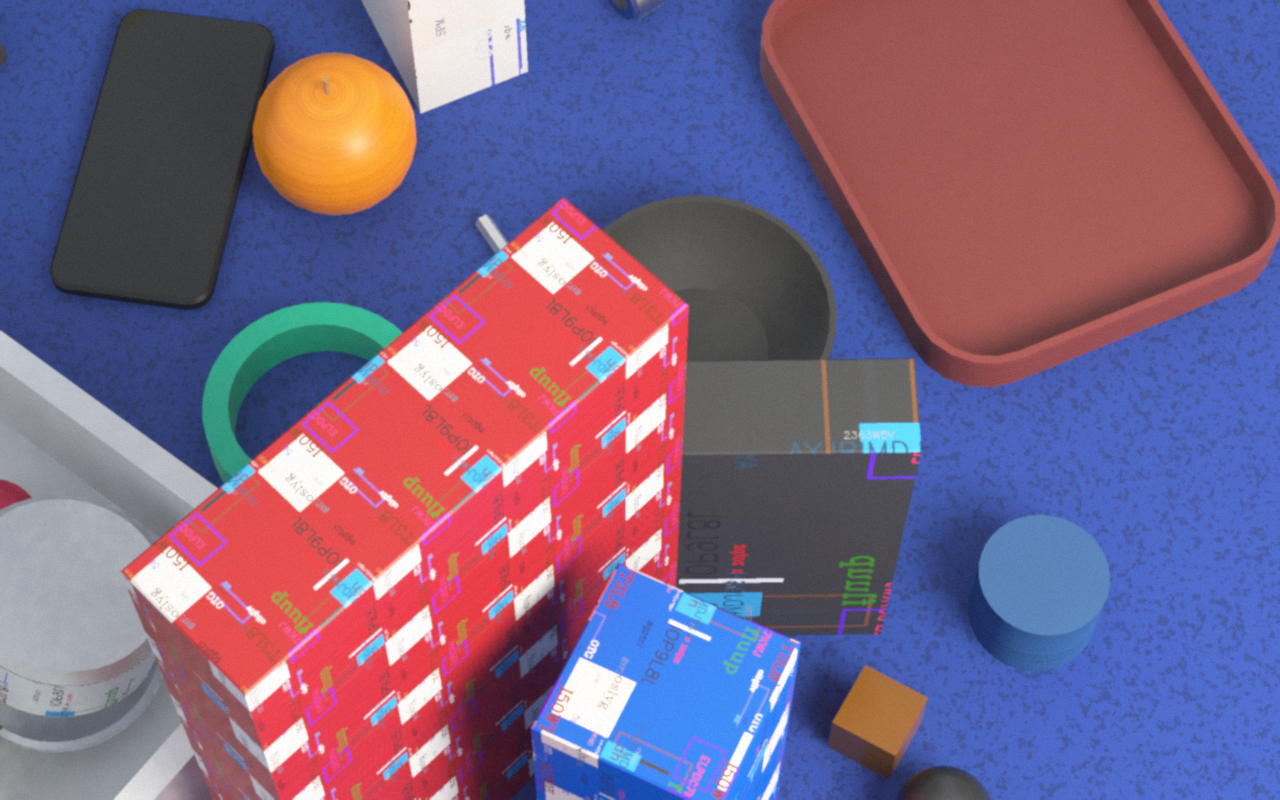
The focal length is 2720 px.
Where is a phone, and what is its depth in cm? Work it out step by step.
Pixel: (163, 160)
Edge pixels: (86, 139), (241, 178)
Span in the image = sqrt((241 - 86)**2 + (178 - 139)**2) = 160 px
Physical span ~ 7.4 cm
Distance from the camera = focal length * physical span / span in the image = 2720 * 7.4 / 160 = 125.8 cm
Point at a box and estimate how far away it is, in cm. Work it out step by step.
Pixel: (797, 489)
Edge pixels: (680, 489), (910, 499)
Span in the image = sqrt((910 - 680)**2 + (499 - 489)**2) = 230 px
Physical span ~ 8.7 cm
Distance from the camera = focal length * physical span / span in the image = 2720 * 8.7 / 230 = 102.9 cm
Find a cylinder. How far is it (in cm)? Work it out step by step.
Pixel: (1038, 592)
Edge pixels: (1008, 664), (1066, 520)
Span in the image = sqrt((1066 - 1008)**2 + (664 - 520)**2) = 155 px
Physical span ~ 6.4 cm
Distance from the camera = focal length * physical span / span in the image = 2720 * 6.4 / 155 = 112.3 cm
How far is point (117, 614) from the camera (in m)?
1.061
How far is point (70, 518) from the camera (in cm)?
107.8
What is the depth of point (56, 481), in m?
1.164
